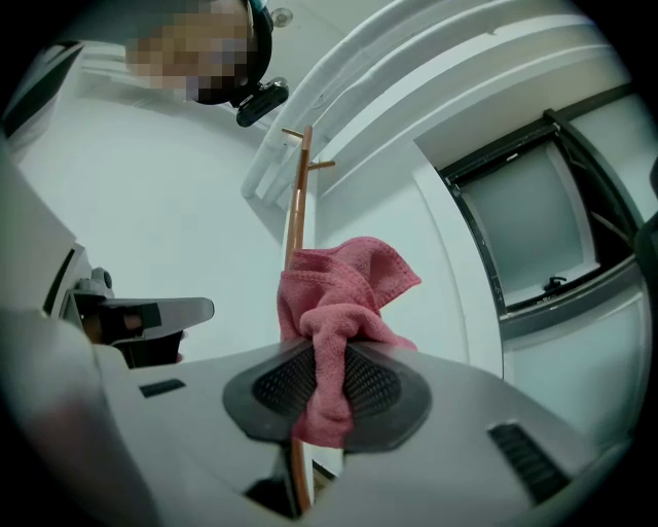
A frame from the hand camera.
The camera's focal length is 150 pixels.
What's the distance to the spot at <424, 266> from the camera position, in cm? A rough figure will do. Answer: Around 51 cm.
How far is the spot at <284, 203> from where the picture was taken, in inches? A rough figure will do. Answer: Around 52 in.
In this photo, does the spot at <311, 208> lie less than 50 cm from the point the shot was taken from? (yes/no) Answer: No.
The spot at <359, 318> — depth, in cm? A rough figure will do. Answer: Around 9 cm.
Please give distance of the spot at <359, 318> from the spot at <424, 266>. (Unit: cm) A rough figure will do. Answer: Around 52 cm.
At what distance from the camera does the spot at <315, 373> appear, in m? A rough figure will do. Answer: Around 0.09 m.
